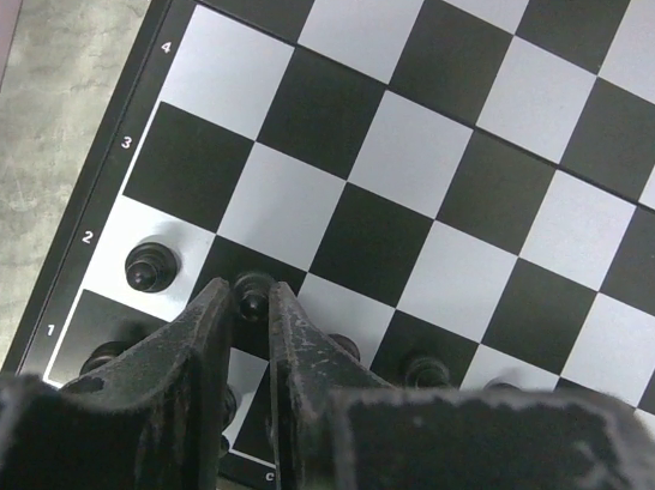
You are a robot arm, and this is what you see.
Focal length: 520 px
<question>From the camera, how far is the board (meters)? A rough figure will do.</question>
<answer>0.17 meters</answer>
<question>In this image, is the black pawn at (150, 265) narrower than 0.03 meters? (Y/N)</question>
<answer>Y</answer>
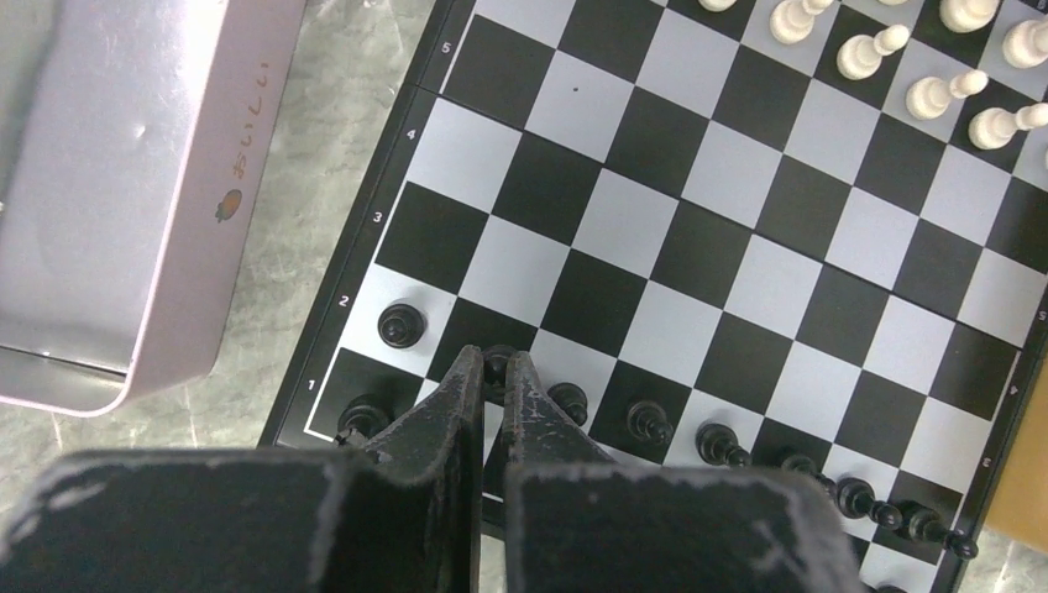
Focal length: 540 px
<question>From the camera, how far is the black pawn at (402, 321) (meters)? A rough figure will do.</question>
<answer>0.19 meters</answer>
